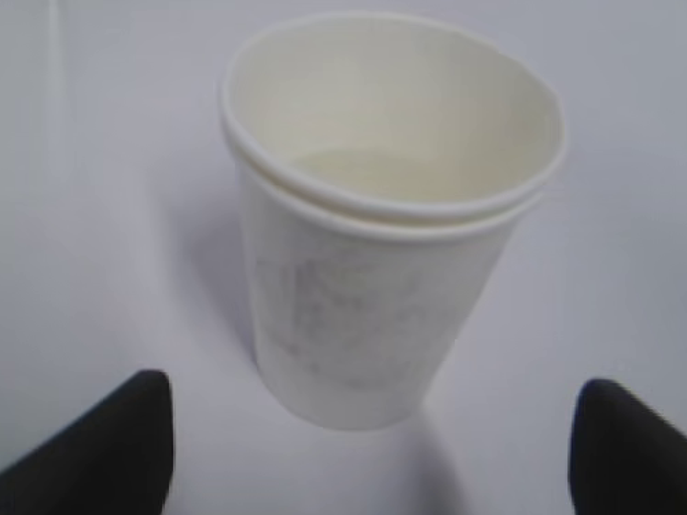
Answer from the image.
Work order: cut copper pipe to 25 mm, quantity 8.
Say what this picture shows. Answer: White paper cups, apparently nested one inside another, stand upright on a pale surface between two dark gripper fingertips.
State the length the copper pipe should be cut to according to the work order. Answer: 25 mm
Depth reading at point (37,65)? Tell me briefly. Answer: 276mm, roughly.
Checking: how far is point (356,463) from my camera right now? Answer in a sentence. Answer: I'd say 165mm.
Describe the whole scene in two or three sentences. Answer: White paper cups, seemingly stacked together, stand open end up on a plain, pale surface with a slight bluish tint. Two dark gripper fingers reach in from the lower left and lower right corners. The view is from above and a little blurry, with soft shadows near the base.
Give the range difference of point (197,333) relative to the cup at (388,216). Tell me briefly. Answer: 72mm, approximately.
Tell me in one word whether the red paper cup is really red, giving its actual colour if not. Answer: White
